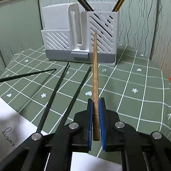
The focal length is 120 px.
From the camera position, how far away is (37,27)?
2.957 ft

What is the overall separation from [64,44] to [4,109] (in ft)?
0.851

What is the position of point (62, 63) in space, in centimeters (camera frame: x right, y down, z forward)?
(-7.5, -7.2, 38.5)

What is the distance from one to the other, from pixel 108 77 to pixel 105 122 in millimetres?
236

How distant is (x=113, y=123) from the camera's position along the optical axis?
8.4 cm

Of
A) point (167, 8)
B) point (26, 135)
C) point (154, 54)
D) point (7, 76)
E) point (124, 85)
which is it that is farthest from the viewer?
point (154, 54)

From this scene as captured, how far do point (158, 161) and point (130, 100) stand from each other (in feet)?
0.704

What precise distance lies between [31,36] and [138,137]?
1.049 m

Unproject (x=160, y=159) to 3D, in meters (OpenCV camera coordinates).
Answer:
(0.040, 0.043, 0.048)

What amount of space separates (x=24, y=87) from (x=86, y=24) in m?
0.244

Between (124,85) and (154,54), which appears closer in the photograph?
(124,85)

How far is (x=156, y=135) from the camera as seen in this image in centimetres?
6.6

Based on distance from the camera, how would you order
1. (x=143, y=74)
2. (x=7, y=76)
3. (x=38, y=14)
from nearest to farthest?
(x=143, y=74) < (x=7, y=76) < (x=38, y=14)

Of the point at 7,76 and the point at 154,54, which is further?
the point at 154,54

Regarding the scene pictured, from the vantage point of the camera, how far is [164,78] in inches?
11.41

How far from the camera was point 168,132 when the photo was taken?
197 millimetres

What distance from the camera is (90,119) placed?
0.295ft

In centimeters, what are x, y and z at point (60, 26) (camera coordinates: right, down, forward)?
(-7.9, -17.9, 33.0)

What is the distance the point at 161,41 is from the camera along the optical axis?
55.7cm

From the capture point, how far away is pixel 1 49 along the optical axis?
26.46 inches

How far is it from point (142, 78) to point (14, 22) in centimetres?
89.7

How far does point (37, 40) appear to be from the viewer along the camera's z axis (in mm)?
959

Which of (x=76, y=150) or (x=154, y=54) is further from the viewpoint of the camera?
(x=154, y=54)
